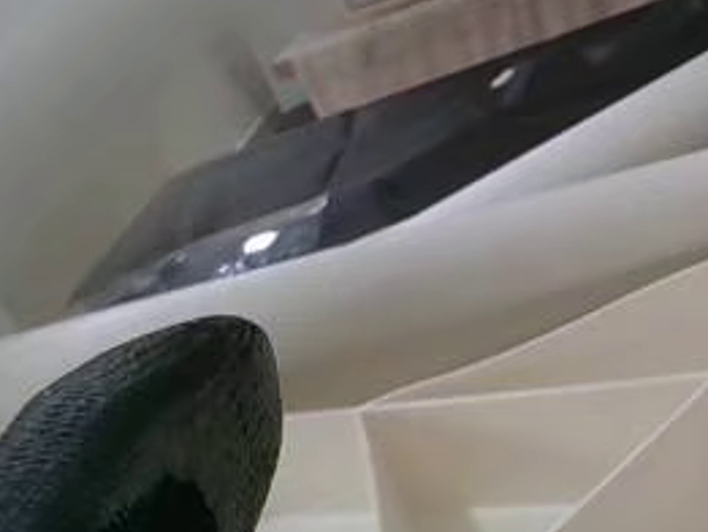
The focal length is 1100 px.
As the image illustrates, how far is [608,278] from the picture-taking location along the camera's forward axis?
0.856 ft

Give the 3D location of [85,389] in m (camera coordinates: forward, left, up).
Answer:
(0.086, 0.019, -0.009)

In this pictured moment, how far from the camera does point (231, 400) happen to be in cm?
9.4

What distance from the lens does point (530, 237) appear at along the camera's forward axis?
27.2cm

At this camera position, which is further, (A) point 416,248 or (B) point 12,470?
(A) point 416,248

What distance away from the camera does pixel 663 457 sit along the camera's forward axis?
195 millimetres

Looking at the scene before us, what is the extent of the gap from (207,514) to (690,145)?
0.238m

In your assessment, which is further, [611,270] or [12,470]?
[611,270]

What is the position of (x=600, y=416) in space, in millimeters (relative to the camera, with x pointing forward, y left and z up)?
(227, -52, -32)

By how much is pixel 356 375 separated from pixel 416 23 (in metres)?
0.805

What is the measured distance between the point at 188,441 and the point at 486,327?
0.185 m

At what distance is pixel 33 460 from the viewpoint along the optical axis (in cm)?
7.6

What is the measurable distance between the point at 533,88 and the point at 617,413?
38.6 cm

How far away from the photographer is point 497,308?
0.263m

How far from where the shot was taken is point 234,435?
0.095 meters

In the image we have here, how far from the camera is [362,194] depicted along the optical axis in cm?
54.4

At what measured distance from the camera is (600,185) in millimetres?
284

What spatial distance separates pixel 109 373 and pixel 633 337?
0.587 ft

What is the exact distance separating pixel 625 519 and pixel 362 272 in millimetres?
110

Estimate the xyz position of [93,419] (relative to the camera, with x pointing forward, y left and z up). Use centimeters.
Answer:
(8.0, 1.7, -1.1)
